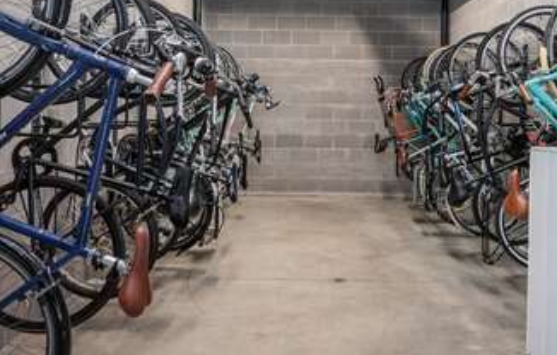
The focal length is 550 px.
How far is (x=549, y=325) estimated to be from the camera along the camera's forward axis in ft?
6.25

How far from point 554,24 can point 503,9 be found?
1.90m

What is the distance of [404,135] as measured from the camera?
512 cm

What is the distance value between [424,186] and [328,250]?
1131 millimetres

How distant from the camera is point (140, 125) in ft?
6.59

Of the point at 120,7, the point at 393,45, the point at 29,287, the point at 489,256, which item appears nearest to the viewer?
the point at 29,287

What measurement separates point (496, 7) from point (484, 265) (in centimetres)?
236

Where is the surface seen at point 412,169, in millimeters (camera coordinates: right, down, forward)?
(1211, -80, 4851)

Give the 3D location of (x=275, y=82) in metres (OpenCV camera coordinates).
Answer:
(-0.02, -1.15, 6.45)

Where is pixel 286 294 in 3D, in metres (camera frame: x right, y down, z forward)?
(0.05, 0.62, 3.05)

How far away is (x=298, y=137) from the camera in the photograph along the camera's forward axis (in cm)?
649

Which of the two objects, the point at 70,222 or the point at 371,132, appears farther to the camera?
the point at 371,132

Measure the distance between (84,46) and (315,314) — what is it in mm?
1714

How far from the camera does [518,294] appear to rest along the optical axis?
2978 mm

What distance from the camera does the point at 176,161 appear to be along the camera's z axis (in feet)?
8.39

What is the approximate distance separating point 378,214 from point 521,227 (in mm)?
2031

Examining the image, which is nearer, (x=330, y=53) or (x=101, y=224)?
(x=101, y=224)

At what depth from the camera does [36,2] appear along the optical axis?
213 cm

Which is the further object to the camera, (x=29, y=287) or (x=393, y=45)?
(x=393, y=45)

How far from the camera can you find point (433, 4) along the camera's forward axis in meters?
6.20

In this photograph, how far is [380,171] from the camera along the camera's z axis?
21.0 feet

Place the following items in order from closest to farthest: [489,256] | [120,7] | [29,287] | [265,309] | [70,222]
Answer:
[29,287], [120,7], [70,222], [265,309], [489,256]

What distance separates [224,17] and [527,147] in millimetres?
4306
